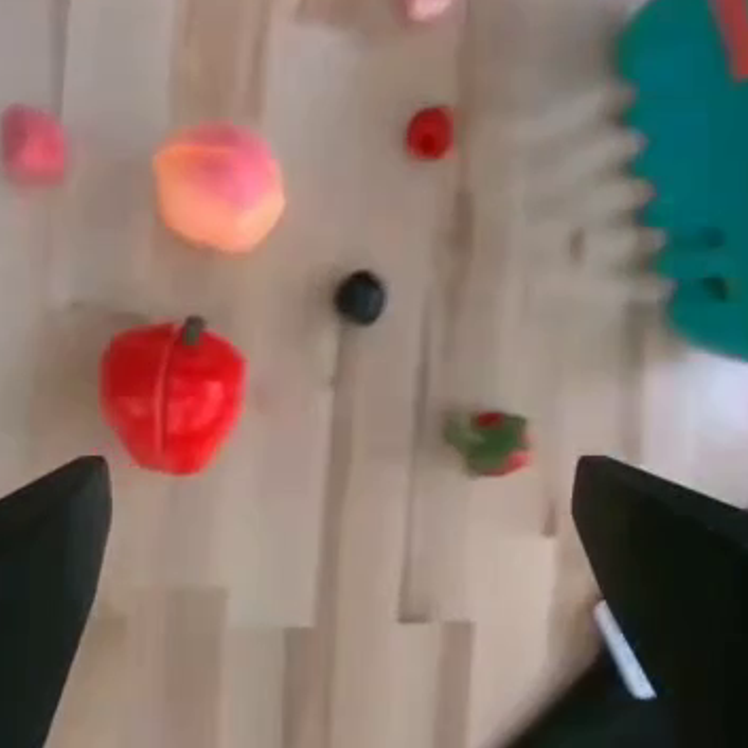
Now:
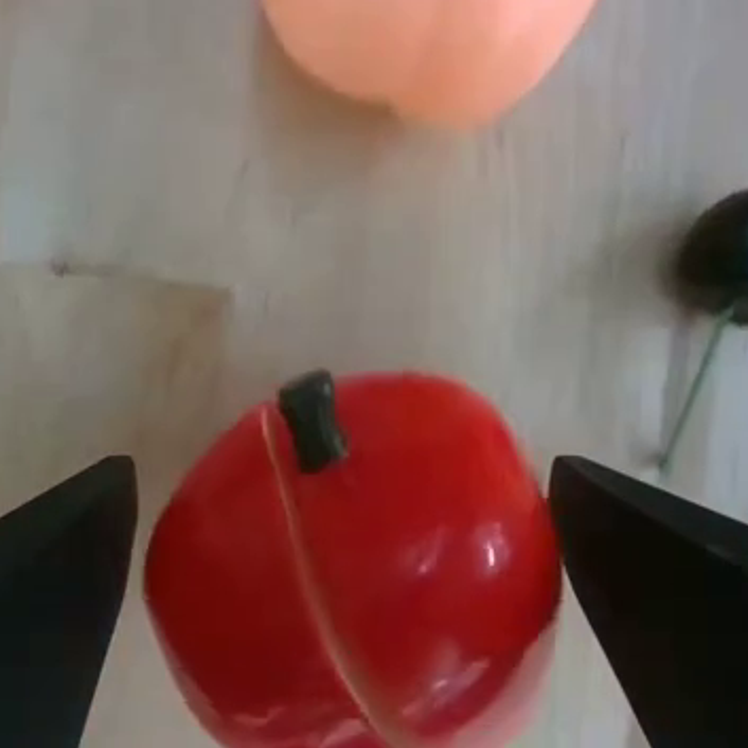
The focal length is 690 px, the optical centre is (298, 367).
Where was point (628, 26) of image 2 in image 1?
[315, 196]
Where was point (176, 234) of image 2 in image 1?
[123, 290]
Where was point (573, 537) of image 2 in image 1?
on the gripper
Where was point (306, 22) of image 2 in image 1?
[173, 217]
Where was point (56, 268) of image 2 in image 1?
[72, 304]
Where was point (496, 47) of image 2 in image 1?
[241, 229]
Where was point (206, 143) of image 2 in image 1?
[135, 252]
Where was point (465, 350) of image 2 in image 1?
[247, 335]
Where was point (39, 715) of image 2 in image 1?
on the gripper
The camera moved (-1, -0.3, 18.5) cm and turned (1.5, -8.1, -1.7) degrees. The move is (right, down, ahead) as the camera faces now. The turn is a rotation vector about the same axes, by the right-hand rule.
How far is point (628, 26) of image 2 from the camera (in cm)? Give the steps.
Match in image 1: (315, 196)
Lens distortion: small
With the camera's turn undone = (315, 196) rotated by (-1.5, 8.1, 1.7) degrees = (418, 215)
Shift in x = 418 − 628 = -210 px
Pixels from centre = 418 − 298 = 120 px
Depth = (focal length × move right − pixels from centre × move ahead) / shift = (690 × (-1) − 120 × 18.5) / (-210) = (-690 − 2220) / (-210) = -2910 / (-210) = 13.9 cm
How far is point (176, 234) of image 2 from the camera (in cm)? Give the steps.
Match in image 1: (123, 290)
Lens distortion: small
With the camera's turn undone = (123, 290) rotated by (-1.5, 8.1, 1.7) degrees = (226, 306)
Shift in y = 306 − 234 = 72 px
Pixels from centre = 306 − 367 = -61 px
Depth = (focal length × move down − pixels from centre × move ahead) / shift = (690 × (-0.3) − (-61) × 18.5) / 72 = (-207 − (-1128.5)) / 72 = 921.5 / 72 = 12.8 cm
